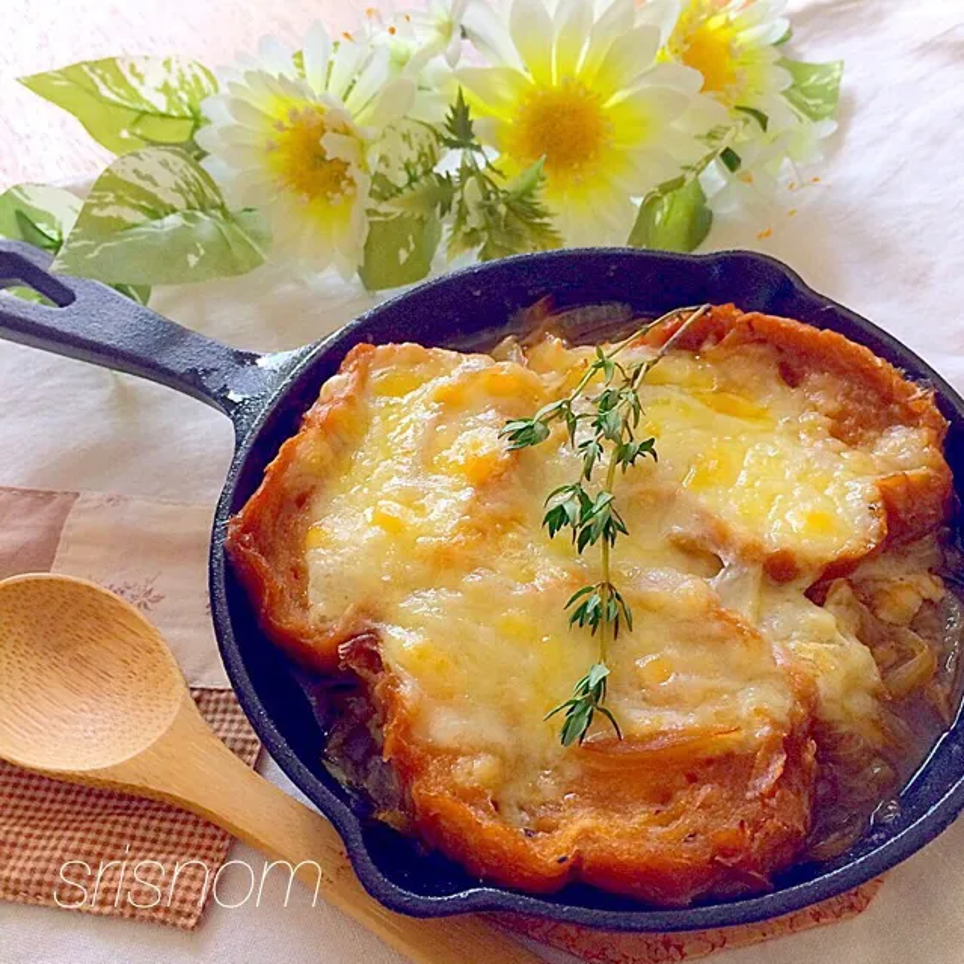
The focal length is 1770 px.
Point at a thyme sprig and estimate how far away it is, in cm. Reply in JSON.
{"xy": [598, 504], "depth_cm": 36.9}
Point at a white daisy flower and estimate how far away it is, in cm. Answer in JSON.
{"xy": [307, 142], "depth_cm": 46.8}
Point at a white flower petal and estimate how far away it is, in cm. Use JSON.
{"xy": [647, 112], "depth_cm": 46.7}
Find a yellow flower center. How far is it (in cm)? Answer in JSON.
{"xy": [560, 130], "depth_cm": 47.1}
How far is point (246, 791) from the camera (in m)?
0.40
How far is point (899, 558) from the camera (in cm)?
39.7
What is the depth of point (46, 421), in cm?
47.7
